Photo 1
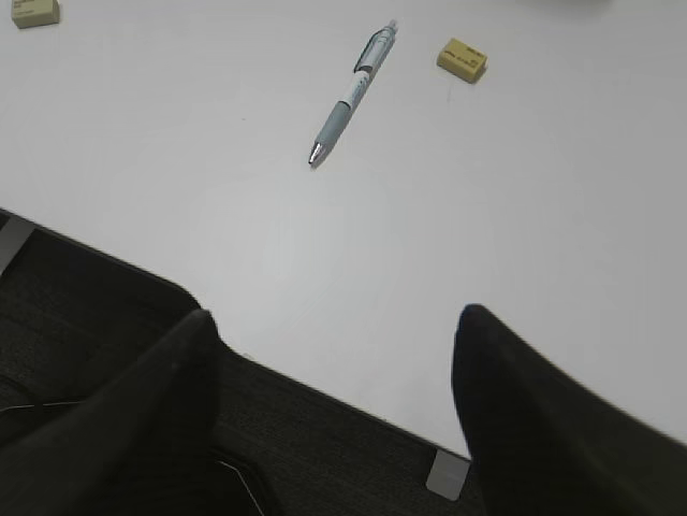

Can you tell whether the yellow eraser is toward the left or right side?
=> right
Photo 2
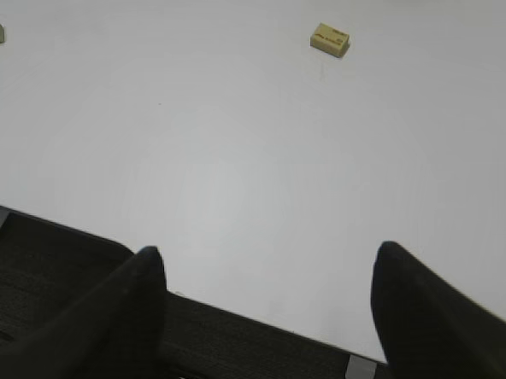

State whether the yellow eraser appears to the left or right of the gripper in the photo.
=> right
